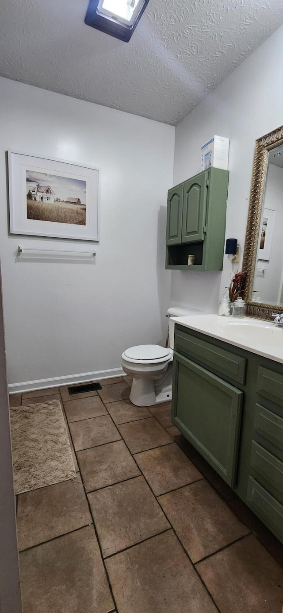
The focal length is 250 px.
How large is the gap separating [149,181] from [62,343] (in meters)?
1.75

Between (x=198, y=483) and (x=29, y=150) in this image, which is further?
(x=29, y=150)

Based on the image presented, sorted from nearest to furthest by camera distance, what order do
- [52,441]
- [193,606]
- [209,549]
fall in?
[193,606] < [209,549] < [52,441]

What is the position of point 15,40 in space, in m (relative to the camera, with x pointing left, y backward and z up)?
(0.77, -1.56, 1.63)

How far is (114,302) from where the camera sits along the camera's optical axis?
249 cm

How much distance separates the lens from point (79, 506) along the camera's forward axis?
3.97 feet

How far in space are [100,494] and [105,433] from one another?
0.46m

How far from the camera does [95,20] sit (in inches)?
54.9

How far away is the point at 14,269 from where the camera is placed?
2090 millimetres

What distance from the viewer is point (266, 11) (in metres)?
1.35

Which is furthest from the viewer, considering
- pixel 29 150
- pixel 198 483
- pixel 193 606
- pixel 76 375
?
pixel 76 375

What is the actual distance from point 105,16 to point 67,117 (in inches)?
32.3

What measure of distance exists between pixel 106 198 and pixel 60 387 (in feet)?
5.85

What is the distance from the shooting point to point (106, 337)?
8.23ft

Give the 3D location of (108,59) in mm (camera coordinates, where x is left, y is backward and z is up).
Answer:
(216, -1693, 1643)

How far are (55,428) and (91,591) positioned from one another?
97cm

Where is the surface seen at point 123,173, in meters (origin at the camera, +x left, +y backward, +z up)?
(0.17, -2.34, 1.22)

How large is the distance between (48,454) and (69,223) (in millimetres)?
1727

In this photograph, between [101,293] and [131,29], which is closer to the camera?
[131,29]

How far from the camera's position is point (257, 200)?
1.60 metres

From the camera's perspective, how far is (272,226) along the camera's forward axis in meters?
1.55

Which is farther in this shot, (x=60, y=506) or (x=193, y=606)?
(x=60, y=506)

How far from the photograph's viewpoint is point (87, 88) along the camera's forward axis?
1.99 meters
